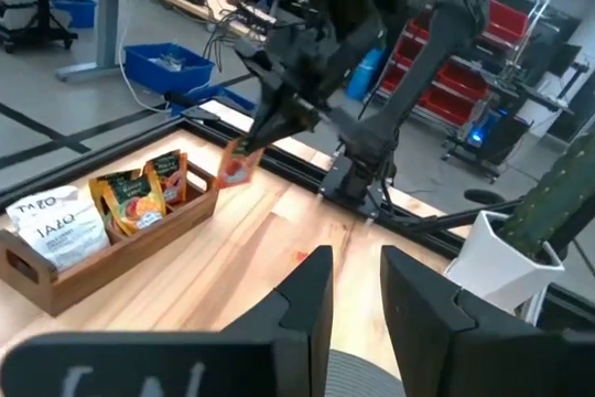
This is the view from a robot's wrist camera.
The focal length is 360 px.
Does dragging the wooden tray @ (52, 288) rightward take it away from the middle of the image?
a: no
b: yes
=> a
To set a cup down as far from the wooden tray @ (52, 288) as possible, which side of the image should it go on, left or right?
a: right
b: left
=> a
